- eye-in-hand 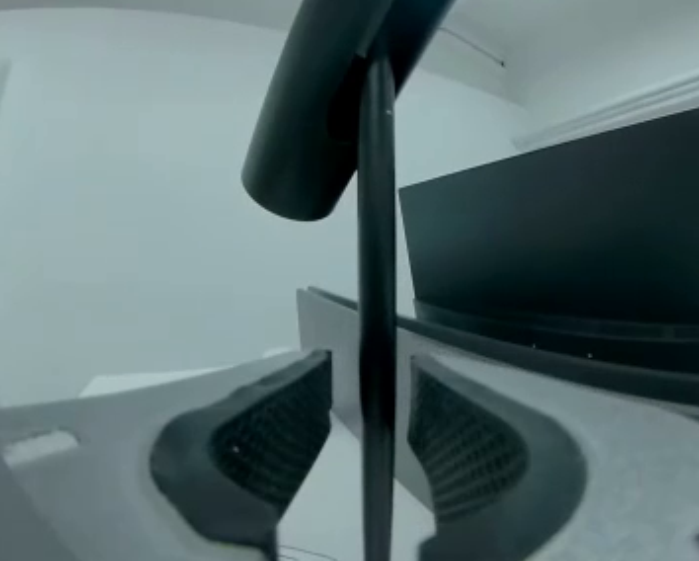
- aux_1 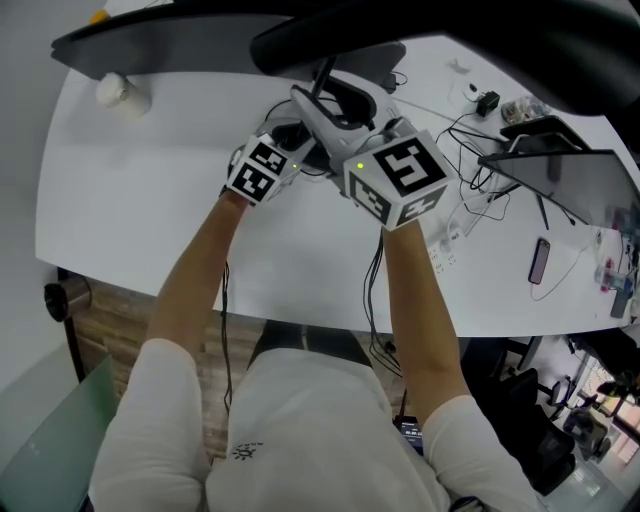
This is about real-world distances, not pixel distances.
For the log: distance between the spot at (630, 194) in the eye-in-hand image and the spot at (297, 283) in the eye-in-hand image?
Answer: approximately 143.2 cm
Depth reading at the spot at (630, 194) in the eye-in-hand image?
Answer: approximately 24.6 cm
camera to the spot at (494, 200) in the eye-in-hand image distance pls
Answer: approximately 40.3 cm
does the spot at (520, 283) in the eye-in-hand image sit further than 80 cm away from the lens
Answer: nope
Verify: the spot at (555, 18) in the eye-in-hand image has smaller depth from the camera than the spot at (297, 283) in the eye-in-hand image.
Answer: nope
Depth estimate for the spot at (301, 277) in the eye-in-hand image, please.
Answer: approximately 155.6 cm
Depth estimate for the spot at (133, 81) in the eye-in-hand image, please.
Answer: approximately 108.7 cm
